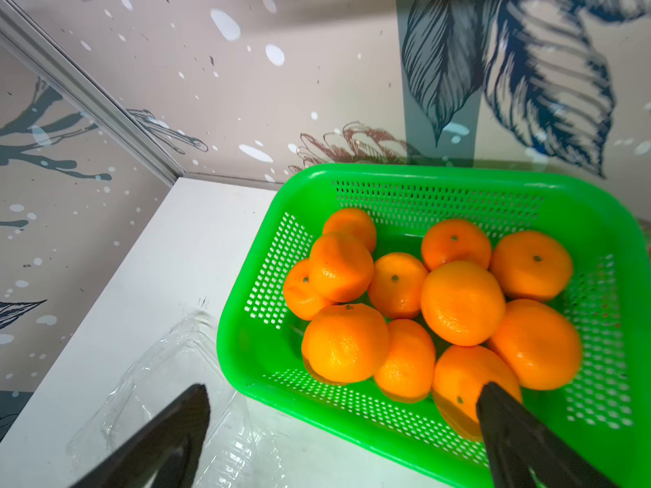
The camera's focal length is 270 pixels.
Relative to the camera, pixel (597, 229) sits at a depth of 23.9 cm.
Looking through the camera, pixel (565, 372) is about 22.1 cm away.
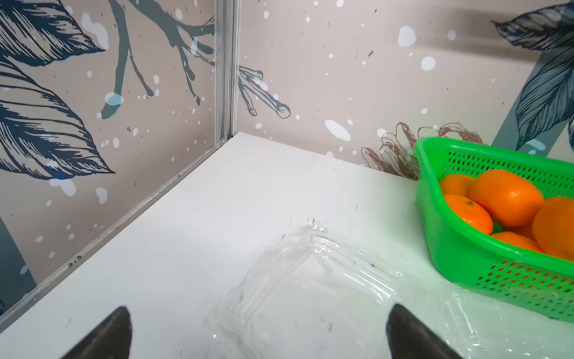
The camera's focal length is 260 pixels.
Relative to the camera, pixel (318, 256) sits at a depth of 35.8 cm.
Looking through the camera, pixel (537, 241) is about 35.8 cm away.
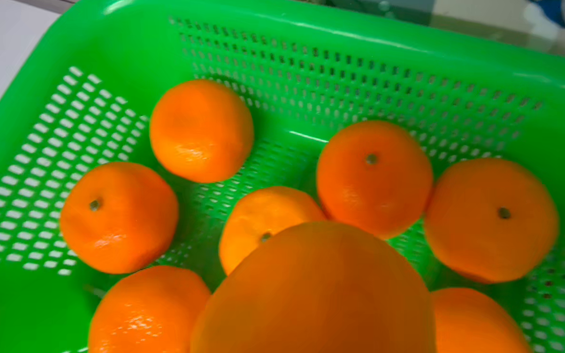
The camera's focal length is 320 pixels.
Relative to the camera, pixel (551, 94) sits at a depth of 15.8 cm.
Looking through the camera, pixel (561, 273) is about 17.0 cm away.
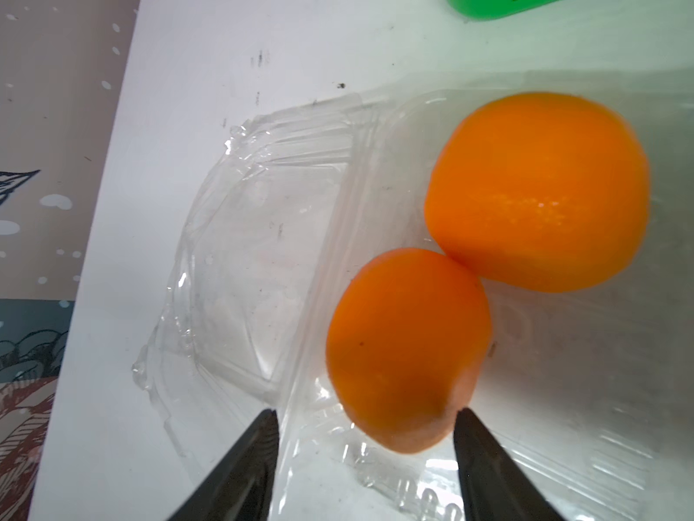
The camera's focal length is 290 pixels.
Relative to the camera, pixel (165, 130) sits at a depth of 31.8 cm.
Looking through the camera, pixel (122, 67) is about 43.7 cm away.
